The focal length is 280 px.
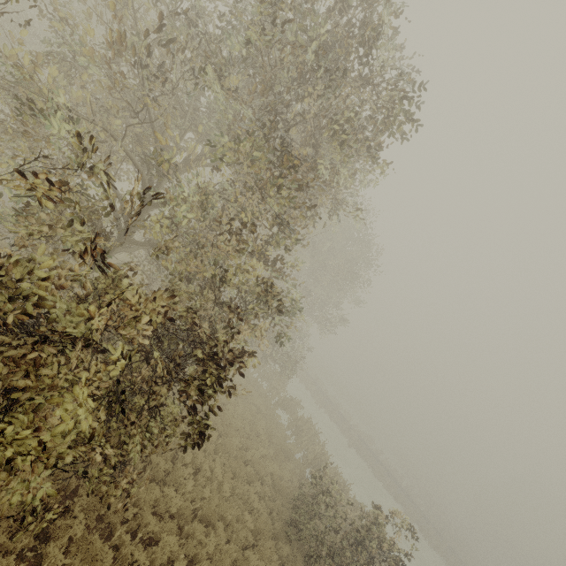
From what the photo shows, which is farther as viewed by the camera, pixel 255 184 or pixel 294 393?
pixel 294 393

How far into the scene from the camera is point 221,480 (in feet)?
34.5

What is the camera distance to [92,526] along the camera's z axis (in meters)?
6.40

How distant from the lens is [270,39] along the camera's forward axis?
4293 millimetres

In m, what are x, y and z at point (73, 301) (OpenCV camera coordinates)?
(-2.44, 0.21, 3.30)

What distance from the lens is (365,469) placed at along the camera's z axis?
33906 millimetres

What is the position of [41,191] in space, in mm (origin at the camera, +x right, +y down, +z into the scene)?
(-2185, -827, 2557)

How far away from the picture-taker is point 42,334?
3393 millimetres

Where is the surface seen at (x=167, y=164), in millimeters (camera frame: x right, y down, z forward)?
(-1959, -2004, 4805)

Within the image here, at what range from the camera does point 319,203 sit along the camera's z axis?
9414mm

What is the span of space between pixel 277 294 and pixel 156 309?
7.43ft

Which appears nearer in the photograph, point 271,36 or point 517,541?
point 271,36

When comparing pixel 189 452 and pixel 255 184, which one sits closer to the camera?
pixel 255 184

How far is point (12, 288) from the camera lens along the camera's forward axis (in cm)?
315

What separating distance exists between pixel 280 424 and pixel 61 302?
62.6ft

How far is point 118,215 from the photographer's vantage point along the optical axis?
8.27m

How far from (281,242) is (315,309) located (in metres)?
18.4

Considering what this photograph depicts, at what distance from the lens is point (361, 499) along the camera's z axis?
82.1 feet

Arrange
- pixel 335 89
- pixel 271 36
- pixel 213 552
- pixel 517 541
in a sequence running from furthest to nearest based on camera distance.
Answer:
pixel 517 541 → pixel 213 552 → pixel 335 89 → pixel 271 36

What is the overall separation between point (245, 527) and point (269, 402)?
34.2ft

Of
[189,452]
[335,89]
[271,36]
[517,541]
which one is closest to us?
[271,36]
